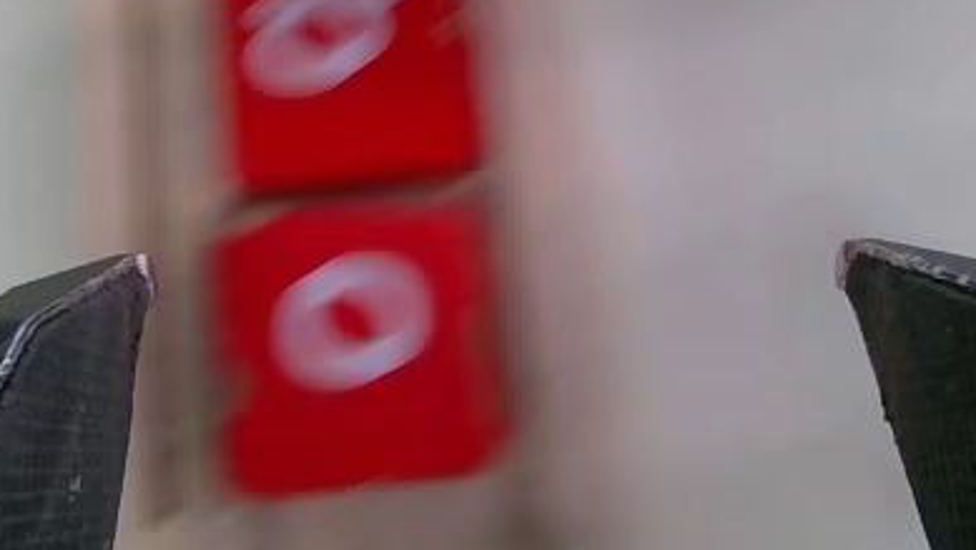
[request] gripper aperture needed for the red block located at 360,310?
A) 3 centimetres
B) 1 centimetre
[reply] A)
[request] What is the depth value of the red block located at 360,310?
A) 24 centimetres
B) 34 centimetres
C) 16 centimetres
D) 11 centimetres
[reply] D)
